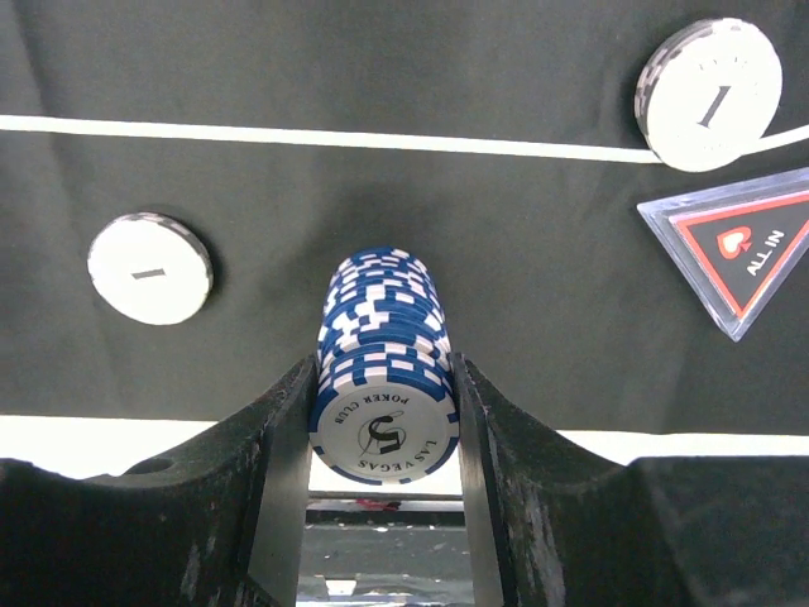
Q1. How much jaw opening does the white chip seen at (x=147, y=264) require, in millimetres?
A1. 40 millimetres

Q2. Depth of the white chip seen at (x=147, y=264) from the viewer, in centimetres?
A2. 17.0 centimetres

